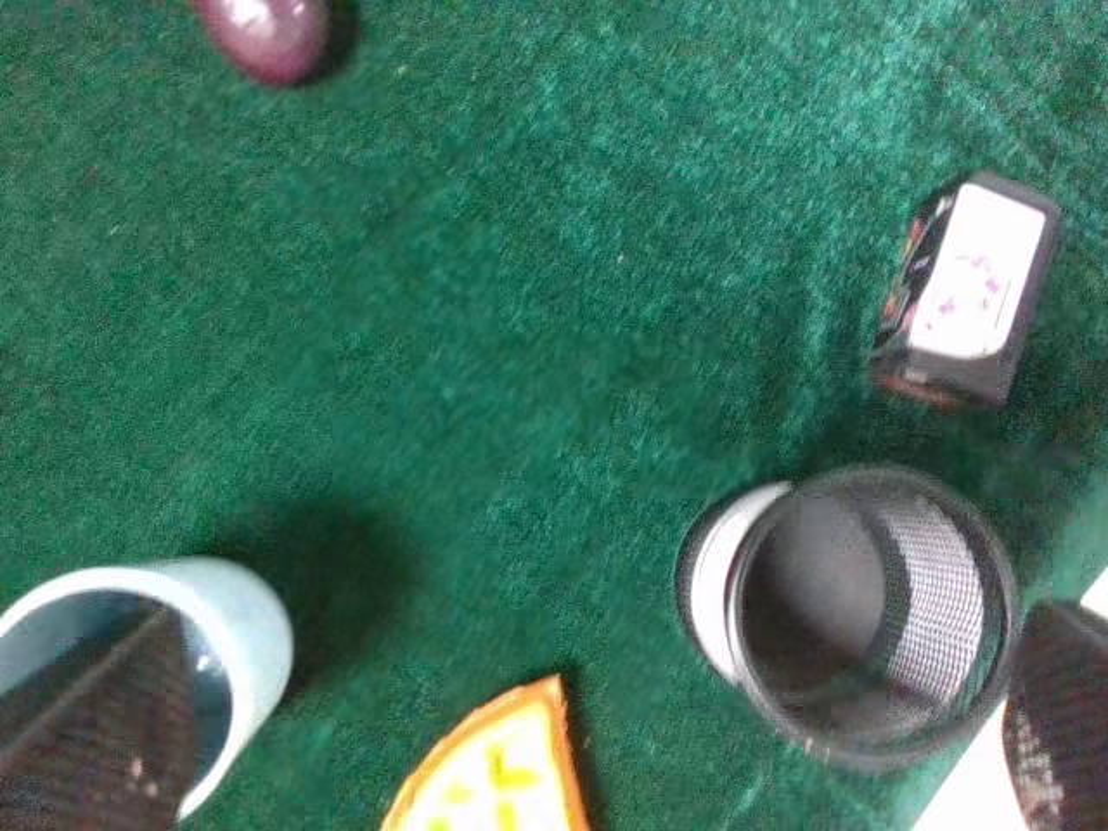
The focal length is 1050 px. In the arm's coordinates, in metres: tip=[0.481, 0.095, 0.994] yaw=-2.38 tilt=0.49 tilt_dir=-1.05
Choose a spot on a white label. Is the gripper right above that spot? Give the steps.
White label: at (972, 295)
Going straight down, the gripper lands at: (481, 551)
Error right in the image ≈ 0.173 m
Error up in the image ≈ 0.090 m
Image right, in the arm's axes = (cos(yaw), sin(yaw)) = (cos(-2.38), sin(-2.38)) = (-0.724, -0.690)
Image up, in the arm's axes = (-sin(yaw), cos(yaw)) = (0.690, -0.724)
Move = error right × image right + error up × image up = 0.173 × (-0.724, -0.690) + 0.090 × (0.690, -0.724) = (-0.063, -0.185) m
New position = tip + move = (0.481, 0.095) + (-0.063, -0.185) = (0.418, -0.090) m
Distance to move = √((-0.063)² + (-0.185)²) = 0.195 m
Lined up (within 0.02 m)? 0.195 ≥ 0.02, so no
